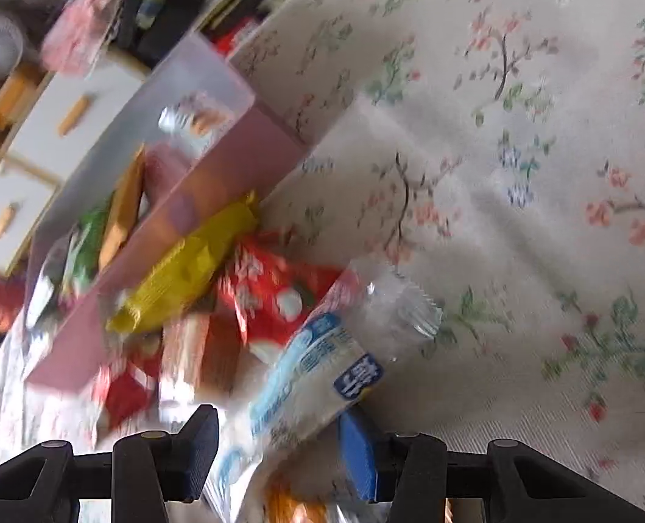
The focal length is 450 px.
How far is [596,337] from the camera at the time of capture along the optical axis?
0.120m

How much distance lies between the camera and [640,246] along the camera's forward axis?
4.79 inches

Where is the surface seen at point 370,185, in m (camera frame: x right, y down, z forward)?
(0.022, -0.035, 0.207)

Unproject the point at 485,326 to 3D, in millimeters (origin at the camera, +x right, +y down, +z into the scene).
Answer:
(55, 21, 146)

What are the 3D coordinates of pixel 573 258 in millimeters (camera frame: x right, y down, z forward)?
(84, -3, 135)

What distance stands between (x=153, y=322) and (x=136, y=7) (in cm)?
92.8

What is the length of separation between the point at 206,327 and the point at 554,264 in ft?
0.489

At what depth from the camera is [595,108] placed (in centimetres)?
14.9

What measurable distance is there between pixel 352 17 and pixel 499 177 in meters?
0.183

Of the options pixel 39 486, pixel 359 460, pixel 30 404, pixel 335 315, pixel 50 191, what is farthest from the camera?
pixel 50 191

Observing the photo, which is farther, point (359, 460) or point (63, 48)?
point (63, 48)

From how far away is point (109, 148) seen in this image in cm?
37.5

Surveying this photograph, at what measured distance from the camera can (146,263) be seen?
0.807 ft

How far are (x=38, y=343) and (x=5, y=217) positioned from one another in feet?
3.430

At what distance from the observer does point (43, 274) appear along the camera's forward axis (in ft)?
0.914

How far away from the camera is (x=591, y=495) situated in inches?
2.43

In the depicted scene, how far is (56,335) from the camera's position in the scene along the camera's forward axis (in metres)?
0.250

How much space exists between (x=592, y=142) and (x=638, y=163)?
2.1 cm

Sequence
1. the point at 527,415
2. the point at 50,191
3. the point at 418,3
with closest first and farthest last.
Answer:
the point at 527,415 < the point at 418,3 < the point at 50,191

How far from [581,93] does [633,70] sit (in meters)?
0.028

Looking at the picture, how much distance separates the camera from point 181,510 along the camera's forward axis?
18.7cm

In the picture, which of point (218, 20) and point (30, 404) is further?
point (218, 20)

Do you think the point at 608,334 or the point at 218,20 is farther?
the point at 218,20
